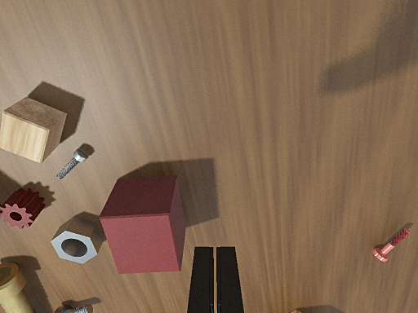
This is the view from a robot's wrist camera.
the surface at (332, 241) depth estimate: 25.5 centimeters
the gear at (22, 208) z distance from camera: 21.7 centimeters
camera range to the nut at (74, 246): 25.2 centimeters
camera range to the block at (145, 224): 19.0 centimeters
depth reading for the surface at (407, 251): 25.9 centimeters
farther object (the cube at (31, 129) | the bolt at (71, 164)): The bolt
